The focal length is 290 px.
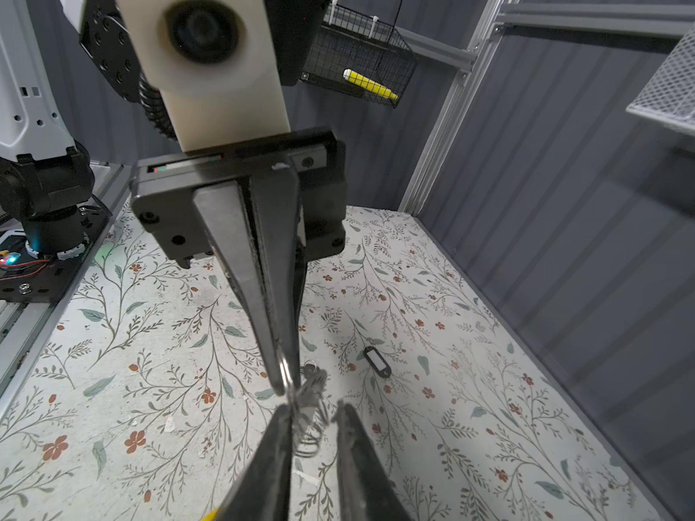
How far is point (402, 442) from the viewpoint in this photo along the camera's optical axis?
1.167 feet

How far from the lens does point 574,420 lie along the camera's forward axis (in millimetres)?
471

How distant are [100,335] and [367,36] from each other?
0.686m

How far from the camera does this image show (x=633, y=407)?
467 mm

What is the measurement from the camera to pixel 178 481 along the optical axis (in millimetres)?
255

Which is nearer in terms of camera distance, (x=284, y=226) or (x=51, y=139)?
(x=284, y=226)

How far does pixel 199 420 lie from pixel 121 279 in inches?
9.28

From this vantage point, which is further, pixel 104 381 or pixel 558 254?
pixel 558 254

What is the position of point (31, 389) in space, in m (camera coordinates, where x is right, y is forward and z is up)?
(-0.317, 0.262, -0.122)

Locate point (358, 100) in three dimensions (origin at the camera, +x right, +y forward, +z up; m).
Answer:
(0.022, 0.710, 0.367)

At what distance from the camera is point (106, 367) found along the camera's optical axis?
30.2 cm

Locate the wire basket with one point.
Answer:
(365, 41)

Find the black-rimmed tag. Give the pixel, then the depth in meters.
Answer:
[377,362], 0.428 meters

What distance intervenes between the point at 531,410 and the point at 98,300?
0.622m

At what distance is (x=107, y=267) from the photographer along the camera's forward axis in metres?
0.399

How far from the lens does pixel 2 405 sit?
0.811 feet

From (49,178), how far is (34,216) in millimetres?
59

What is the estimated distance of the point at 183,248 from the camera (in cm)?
14.5

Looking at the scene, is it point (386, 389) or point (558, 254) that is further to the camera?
point (558, 254)
